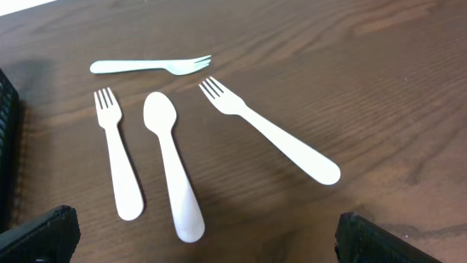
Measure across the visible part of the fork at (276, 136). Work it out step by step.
Actual size ≈ 17.0 cm
Opposite edges: (202, 83), (337, 180)
Size in pixels = √((337 − 202)² + (180 − 83)²) = 166 px
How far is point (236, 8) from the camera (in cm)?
40.8
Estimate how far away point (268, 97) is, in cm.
28.8
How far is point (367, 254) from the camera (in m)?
0.079
